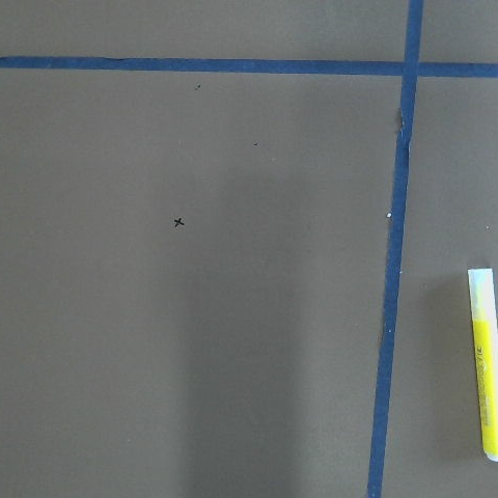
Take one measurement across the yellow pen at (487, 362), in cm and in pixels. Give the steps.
Physical size: about 13.1 cm
Edges: (479, 269), (496, 460)
Size in pixels = sqrt((496 - 479)^2 + (460 - 269)^2) = 192 px
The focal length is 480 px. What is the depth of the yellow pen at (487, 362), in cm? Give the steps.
Distance = focal length * physical size / size in pixels = 480 * 13.1 / 192 = 32.8 cm
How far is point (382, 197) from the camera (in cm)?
35.3
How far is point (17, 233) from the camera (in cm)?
39.9
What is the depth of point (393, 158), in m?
0.352
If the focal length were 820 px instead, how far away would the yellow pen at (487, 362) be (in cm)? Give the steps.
Distance = focal length * physical size / size in pixels = 820 * 13.1 / 192 = 55.9 cm
